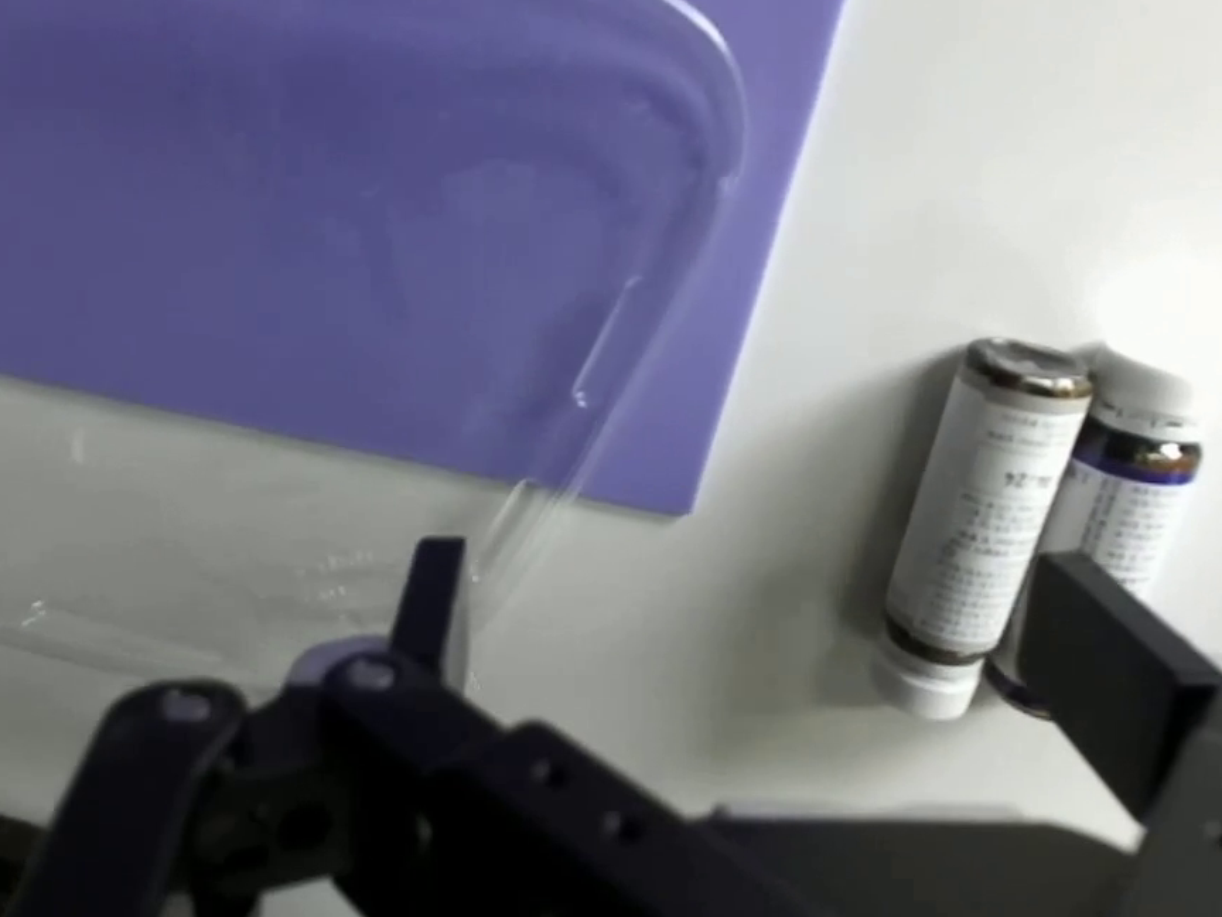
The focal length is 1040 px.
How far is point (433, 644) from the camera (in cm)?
12.5
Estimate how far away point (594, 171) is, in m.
0.197
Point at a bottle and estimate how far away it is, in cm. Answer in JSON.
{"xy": [1020, 398], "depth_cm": 18.5}
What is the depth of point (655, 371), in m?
0.212
